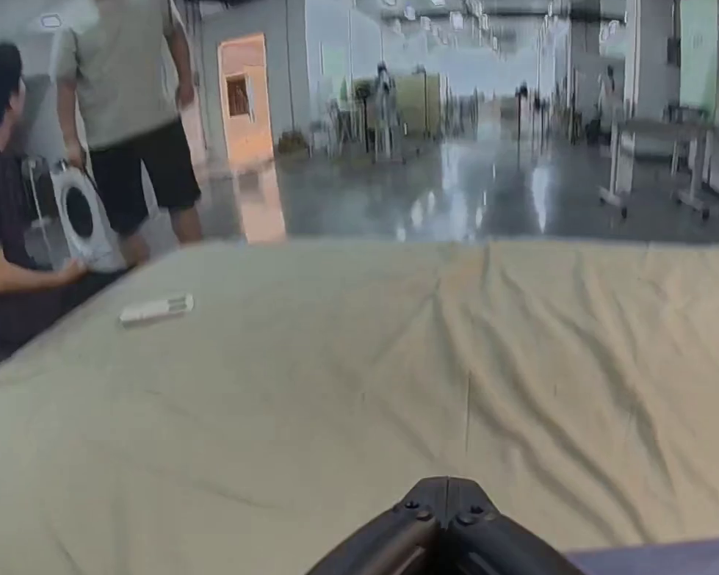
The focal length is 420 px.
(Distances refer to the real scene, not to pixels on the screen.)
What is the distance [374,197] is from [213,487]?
3640 millimetres

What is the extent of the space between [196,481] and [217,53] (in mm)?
8222

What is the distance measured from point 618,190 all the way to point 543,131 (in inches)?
124.61

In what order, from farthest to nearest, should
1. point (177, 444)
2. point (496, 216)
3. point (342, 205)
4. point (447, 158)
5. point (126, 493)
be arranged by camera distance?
point (447, 158), point (342, 205), point (496, 216), point (177, 444), point (126, 493)

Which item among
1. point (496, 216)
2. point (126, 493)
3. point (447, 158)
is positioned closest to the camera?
point (126, 493)

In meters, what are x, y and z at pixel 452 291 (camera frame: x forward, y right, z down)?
(0.710, 0.159, 0.007)

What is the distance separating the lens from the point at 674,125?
7.650 feet

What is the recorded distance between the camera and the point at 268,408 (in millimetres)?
492

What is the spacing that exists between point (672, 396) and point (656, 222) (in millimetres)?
2654

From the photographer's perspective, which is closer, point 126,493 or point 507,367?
point 126,493

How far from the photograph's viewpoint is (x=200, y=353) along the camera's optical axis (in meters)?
0.631

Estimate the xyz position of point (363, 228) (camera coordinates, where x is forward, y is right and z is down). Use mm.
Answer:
(3035, 20, -426)

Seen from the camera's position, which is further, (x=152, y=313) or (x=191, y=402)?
(x=152, y=313)

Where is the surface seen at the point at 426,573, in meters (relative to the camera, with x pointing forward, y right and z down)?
(0.076, 0.011, 0.062)

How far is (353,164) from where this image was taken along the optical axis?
5557 millimetres

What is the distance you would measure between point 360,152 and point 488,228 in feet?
13.308

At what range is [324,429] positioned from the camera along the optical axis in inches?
17.54

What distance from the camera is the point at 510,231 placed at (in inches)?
101.40

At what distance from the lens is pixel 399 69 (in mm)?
6644

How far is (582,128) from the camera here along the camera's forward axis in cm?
566.3

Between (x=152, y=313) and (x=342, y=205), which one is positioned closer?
(x=152, y=313)

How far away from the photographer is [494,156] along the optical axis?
5.086 m

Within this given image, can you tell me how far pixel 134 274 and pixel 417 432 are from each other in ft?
3.123
